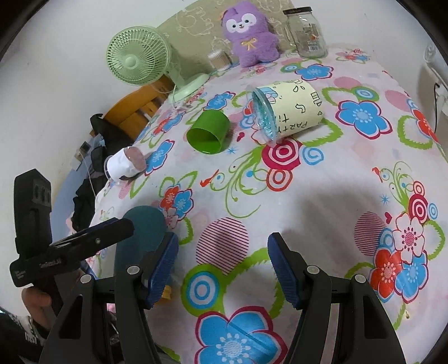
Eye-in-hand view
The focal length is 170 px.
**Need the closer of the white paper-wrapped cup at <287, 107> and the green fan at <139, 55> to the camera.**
the white paper-wrapped cup

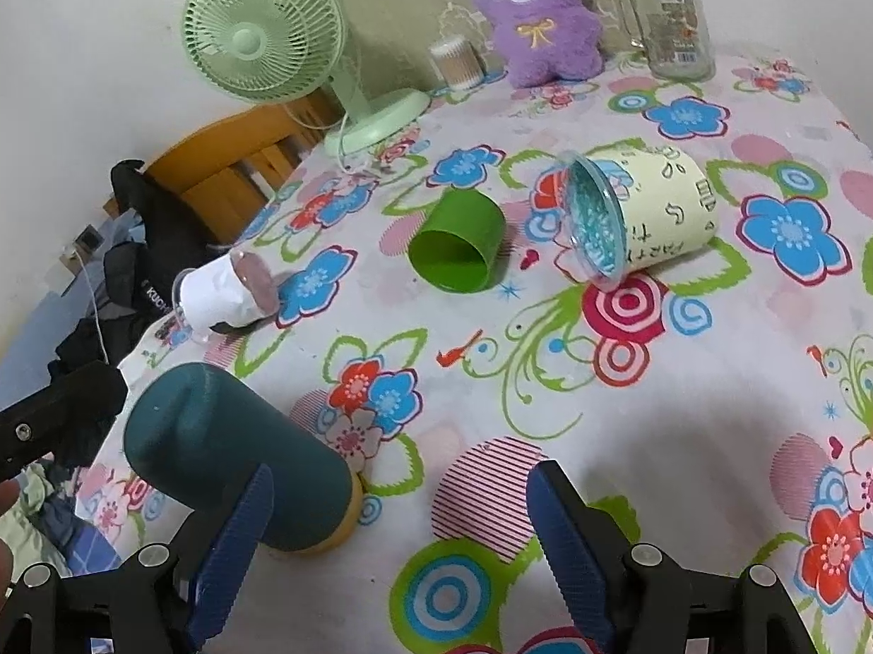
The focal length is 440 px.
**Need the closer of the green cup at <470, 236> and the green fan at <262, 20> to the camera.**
the green cup

